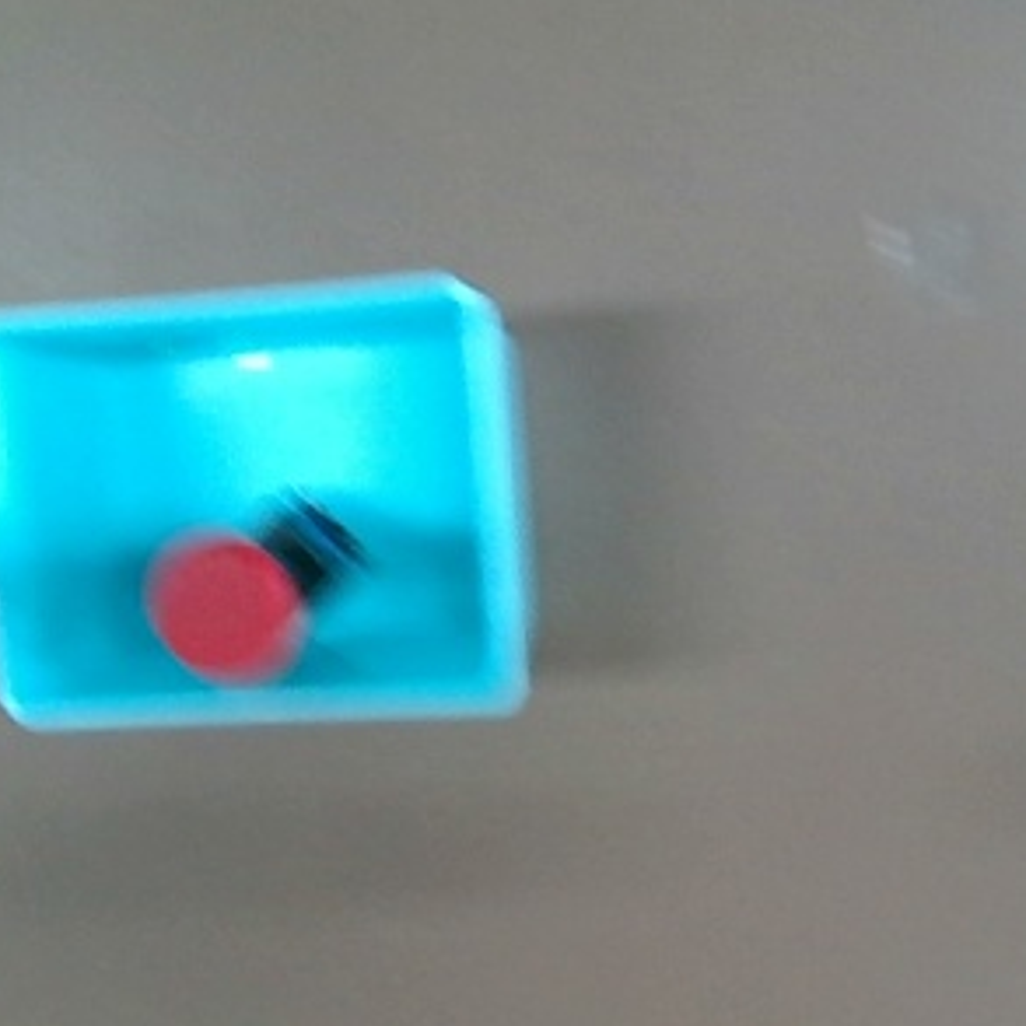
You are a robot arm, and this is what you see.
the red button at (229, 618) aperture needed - 4.0 cm
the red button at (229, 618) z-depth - 35.2 cm
